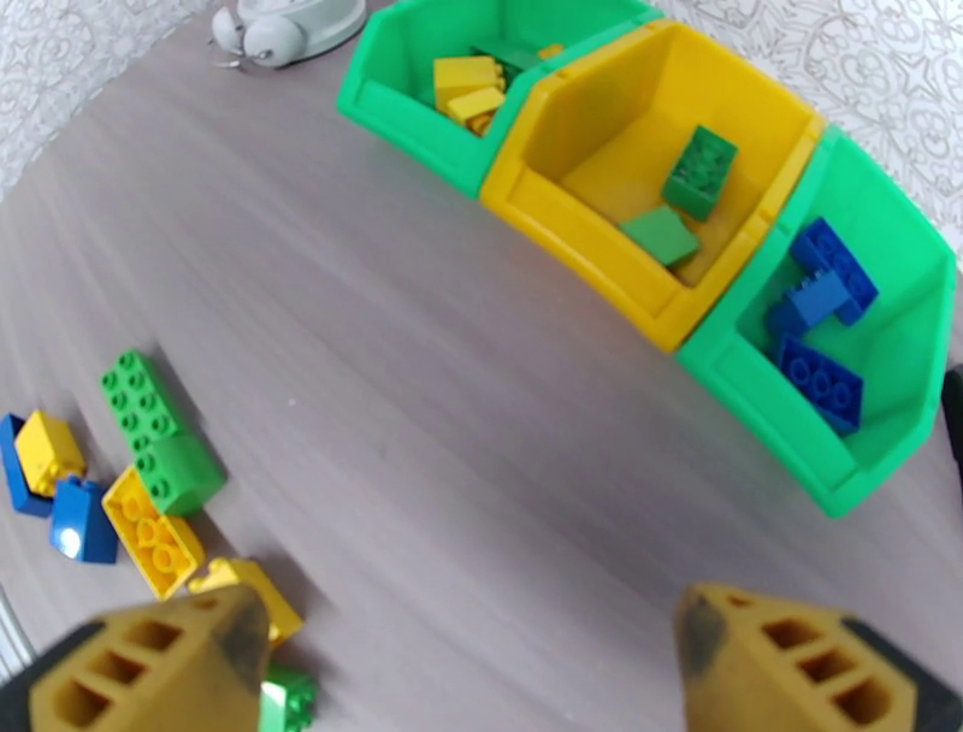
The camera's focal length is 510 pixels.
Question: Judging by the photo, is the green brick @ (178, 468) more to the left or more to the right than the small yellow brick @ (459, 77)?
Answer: Left

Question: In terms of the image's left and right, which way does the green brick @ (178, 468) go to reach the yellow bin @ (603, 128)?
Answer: Right

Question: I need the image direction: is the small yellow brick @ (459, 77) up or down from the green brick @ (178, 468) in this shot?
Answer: Up

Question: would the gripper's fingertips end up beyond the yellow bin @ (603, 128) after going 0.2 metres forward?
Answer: No

